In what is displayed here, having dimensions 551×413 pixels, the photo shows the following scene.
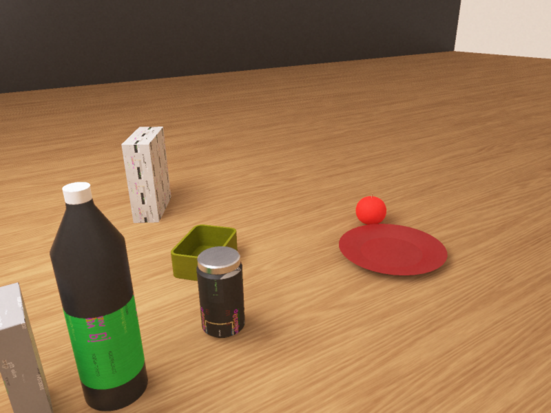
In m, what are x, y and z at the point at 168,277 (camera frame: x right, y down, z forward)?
(-0.218, 0.145, 0.925)

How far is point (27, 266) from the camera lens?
0.971 metres

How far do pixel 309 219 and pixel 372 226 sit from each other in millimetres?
164

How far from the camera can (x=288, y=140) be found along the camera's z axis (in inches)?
72.96

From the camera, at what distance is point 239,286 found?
729 millimetres

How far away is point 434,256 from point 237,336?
0.465 m

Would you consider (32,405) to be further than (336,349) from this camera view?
No

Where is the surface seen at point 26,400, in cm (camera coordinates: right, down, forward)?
(-29.8, 23.3, 54.5)

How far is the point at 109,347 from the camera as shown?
58.1 centimetres

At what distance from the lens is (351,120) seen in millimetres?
2160

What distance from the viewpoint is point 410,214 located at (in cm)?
118.9

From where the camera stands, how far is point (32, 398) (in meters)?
0.548

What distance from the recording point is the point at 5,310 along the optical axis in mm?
533

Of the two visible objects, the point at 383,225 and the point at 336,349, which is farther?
the point at 383,225

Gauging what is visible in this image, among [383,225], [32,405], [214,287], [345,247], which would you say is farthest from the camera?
[383,225]

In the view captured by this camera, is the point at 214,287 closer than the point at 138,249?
Yes

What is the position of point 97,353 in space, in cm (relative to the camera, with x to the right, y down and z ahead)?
(-22.7, 18.7, 57.9)

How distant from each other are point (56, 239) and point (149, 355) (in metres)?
0.273

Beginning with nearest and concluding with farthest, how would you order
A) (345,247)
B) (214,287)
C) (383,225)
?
(214,287)
(345,247)
(383,225)

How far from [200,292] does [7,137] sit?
1661mm

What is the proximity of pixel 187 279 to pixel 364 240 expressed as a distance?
1.341 ft

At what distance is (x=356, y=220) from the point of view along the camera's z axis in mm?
1159

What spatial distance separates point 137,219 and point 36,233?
0.241 meters
